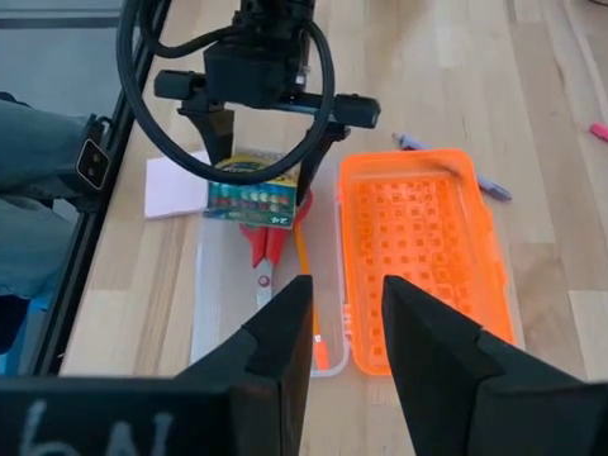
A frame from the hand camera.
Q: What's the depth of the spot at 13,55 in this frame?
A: Around 1685 mm
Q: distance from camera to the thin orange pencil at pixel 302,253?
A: Around 412 mm
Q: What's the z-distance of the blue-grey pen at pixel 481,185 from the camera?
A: Around 430 mm
